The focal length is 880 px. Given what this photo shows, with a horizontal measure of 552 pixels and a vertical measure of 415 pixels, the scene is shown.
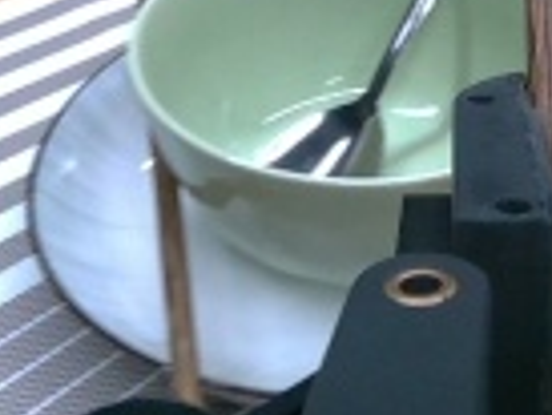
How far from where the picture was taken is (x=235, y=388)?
0.703ft

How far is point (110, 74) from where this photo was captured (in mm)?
298

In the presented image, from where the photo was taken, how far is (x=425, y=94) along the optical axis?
29.0 centimetres

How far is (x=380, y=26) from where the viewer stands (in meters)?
0.286

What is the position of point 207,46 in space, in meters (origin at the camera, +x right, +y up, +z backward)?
(-0.019, 0.048, -0.265)

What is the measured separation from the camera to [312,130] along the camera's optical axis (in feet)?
0.862

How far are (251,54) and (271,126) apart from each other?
0.077 ft

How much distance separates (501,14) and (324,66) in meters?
0.061

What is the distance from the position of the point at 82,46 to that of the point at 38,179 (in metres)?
0.115

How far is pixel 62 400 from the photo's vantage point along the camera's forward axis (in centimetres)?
24.8

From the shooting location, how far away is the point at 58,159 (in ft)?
0.904

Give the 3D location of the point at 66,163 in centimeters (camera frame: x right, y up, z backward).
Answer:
(-6.0, 1.4, -27.8)

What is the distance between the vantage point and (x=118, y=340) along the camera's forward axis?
0.222 metres

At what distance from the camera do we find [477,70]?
280 mm

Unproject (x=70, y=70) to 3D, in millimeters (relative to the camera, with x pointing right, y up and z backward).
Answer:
(-76, 53, -353)
